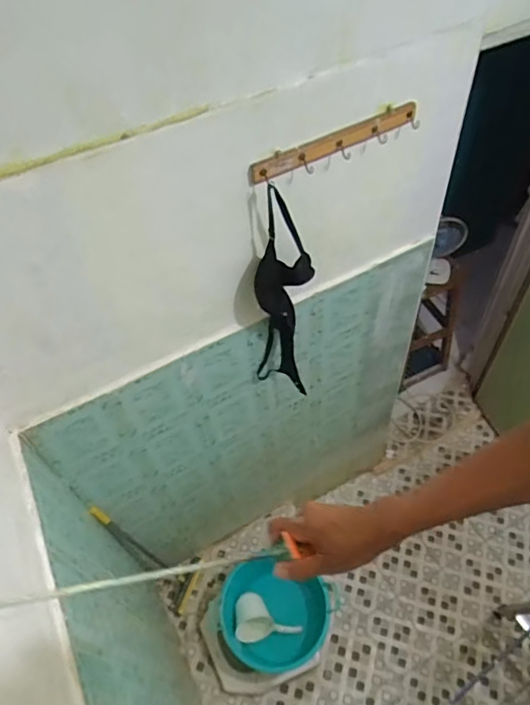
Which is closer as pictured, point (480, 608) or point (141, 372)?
point (141, 372)

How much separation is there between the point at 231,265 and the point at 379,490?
69.01 inches

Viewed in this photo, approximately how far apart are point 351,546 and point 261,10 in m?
0.84

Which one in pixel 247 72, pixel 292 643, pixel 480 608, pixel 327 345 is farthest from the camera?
pixel 480 608

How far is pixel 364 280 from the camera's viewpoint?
1.45m

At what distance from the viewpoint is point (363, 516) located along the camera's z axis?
508 millimetres

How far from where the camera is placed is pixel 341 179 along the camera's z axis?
1.19 metres

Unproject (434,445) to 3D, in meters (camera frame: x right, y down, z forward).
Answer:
(0.884, 0.488, 2.673)

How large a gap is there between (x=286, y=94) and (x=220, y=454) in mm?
1130

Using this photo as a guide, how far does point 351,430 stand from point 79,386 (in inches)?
49.83

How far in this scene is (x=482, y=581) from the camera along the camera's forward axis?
2.32 metres

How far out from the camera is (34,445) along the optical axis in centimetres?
124.2

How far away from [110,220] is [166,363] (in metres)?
0.42

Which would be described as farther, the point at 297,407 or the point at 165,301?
the point at 297,407

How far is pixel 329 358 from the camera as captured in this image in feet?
5.38

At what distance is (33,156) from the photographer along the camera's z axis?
32.44 inches

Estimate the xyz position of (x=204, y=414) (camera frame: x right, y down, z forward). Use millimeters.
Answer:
(-179, 182, 1510)

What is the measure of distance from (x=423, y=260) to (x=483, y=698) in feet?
5.82

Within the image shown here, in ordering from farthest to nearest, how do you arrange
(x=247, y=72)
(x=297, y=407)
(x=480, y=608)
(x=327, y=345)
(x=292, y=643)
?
(x=480, y=608), (x=292, y=643), (x=297, y=407), (x=327, y=345), (x=247, y=72)

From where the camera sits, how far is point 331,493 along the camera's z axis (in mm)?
2529

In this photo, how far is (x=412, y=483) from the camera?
2.54 metres

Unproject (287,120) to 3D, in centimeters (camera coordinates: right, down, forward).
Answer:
(4.7, -49.6, 109.7)

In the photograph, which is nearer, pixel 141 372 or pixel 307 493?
pixel 141 372
